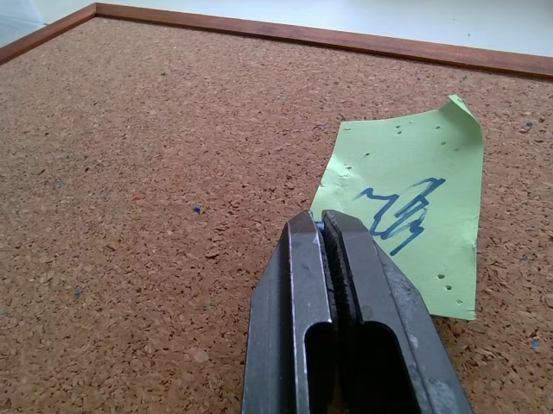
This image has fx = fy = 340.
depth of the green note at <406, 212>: 11 centimetres
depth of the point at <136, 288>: 10 centimetres
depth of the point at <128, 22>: 25 centimetres
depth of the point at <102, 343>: 9 centimetres
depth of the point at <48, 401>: 8 centimetres
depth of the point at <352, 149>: 13 centimetres
